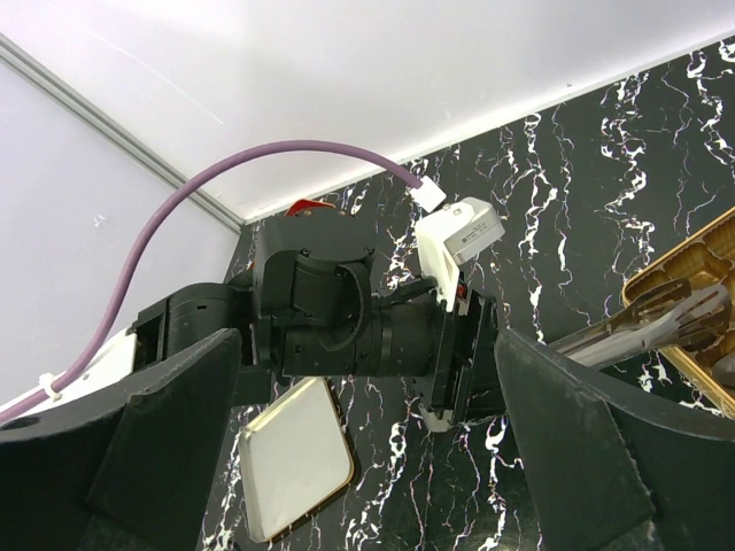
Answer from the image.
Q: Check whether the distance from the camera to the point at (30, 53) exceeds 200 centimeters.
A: no
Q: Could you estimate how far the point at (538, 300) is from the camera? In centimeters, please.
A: about 55.9 centimeters
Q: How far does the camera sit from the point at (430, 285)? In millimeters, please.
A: about 316 millimeters
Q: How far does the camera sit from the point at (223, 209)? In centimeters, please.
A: about 112.8 centimeters
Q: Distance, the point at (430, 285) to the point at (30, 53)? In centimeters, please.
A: about 95.0 centimeters
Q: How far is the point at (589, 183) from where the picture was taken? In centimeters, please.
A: about 60.2 centimeters
